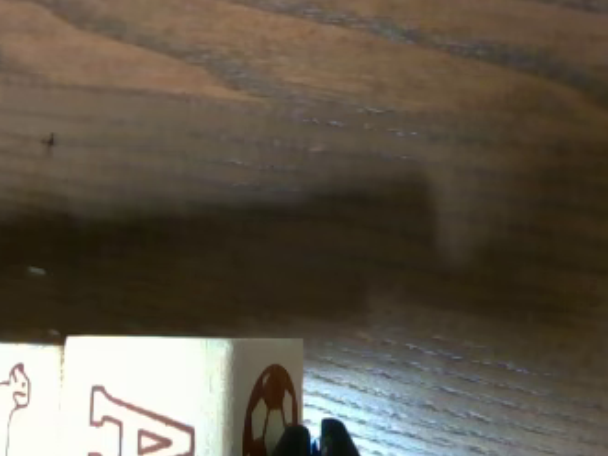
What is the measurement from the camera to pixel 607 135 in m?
0.123

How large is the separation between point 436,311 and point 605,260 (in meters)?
0.036

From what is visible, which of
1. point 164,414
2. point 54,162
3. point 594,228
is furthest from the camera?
point 54,162

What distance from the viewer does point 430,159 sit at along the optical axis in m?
0.133

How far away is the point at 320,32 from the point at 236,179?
1.56 inches

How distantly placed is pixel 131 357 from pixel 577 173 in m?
0.096

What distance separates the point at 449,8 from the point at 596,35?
3.1 centimetres

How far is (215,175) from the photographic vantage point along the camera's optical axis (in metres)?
0.148

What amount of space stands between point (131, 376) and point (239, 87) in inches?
3.35

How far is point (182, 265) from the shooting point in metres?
0.150

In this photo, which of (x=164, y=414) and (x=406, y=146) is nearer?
(x=164, y=414)

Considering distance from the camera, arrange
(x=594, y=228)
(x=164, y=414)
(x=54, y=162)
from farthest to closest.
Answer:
(x=54, y=162) → (x=594, y=228) → (x=164, y=414)

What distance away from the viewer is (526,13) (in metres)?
0.128

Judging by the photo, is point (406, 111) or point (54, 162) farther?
point (54, 162)

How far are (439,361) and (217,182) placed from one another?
2.66 inches

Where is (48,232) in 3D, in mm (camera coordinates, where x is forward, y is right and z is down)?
(162, -70, 1)

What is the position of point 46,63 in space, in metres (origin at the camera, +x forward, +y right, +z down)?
(0.163, -0.070, -0.045)

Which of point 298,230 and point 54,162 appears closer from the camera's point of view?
point 298,230

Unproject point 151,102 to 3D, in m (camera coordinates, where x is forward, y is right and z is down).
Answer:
(0.153, -0.039, -0.032)

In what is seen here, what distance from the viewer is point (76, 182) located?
0.160m

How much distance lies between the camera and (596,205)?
12.3 centimetres

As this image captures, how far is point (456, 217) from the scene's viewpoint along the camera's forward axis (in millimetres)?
131

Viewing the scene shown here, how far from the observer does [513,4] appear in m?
0.128
